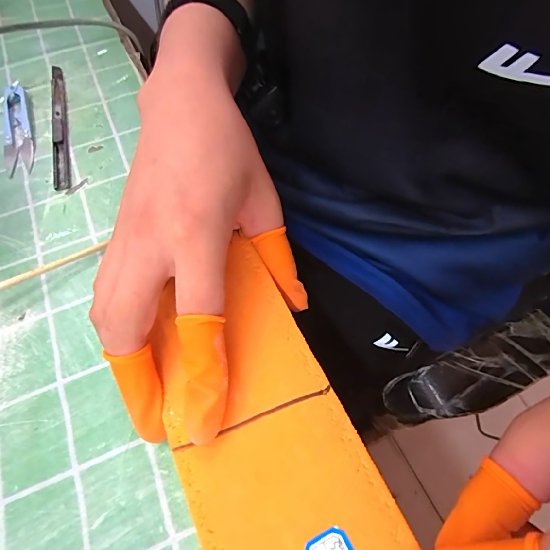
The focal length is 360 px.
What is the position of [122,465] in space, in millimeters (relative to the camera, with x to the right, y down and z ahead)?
(-79, 98, 182)

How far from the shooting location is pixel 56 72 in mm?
332

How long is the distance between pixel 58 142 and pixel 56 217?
0.075 metres

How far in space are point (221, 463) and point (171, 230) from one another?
10.8cm

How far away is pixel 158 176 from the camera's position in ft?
0.572

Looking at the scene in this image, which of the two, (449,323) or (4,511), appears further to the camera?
(449,323)

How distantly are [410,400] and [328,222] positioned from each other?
0.146m

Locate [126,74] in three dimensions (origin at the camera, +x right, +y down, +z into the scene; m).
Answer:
(-0.143, -0.191, 0.336)

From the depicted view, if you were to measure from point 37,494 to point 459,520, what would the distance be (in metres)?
0.196

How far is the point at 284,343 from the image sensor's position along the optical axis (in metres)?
0.188

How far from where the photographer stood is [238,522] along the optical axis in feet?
0.496

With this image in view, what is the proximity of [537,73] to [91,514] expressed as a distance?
294 millimetres

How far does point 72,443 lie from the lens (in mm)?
186

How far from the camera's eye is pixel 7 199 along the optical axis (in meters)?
0.262

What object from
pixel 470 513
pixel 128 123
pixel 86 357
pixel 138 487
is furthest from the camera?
pixel 128 123

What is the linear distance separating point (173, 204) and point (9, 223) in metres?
0.173

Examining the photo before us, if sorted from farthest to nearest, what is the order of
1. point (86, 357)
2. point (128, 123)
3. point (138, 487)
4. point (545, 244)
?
point (128, 123) → point (545, 244) → point (86, 357) → point (138, 487)

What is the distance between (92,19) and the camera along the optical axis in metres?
0.381

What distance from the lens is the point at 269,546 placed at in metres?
0.148

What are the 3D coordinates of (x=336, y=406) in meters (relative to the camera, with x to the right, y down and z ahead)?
(0.028, 0.063, 0.176)

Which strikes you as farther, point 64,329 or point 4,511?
point 64,329

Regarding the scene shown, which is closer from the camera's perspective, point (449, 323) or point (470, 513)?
point (470, 513)

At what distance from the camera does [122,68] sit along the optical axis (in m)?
0.340
